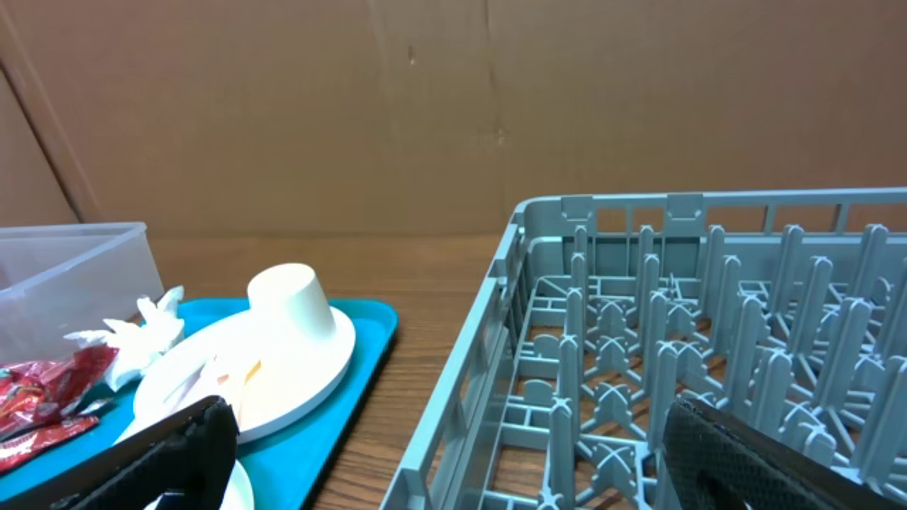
Operator: Is the gripper currently to the right of the red wrapper at x=46, y=387, so that it must move left?
a: Yes b: No
Robot: a: Yes
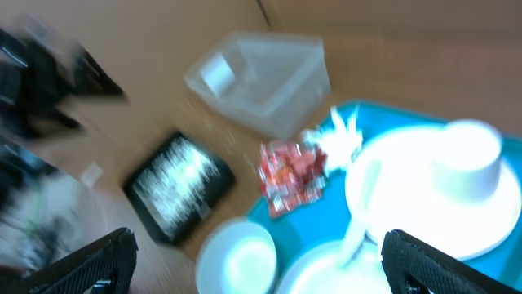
Operator: Is the gripper currently to the right of the red wrapper, so that it must move left?
a: No b: Yes
Robot: a: No
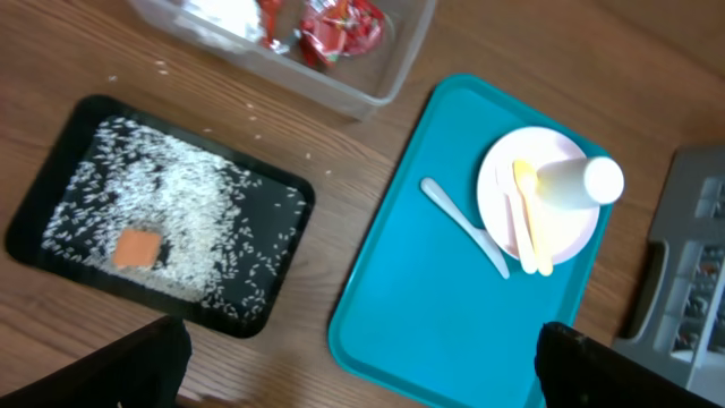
Operator: Is the gripper currently to the right of the tray at x=69, y=220, so that it must move left?
a: No b: Yes
Robot: b: Yes
